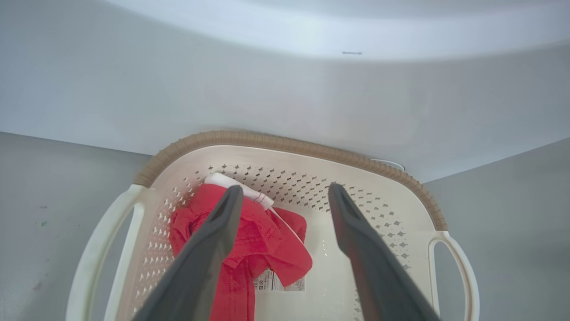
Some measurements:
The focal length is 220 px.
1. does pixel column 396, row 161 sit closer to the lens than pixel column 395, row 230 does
No.
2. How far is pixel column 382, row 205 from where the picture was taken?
24.5 centimetres.
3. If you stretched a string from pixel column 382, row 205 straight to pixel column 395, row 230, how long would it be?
3.1 centimetres.
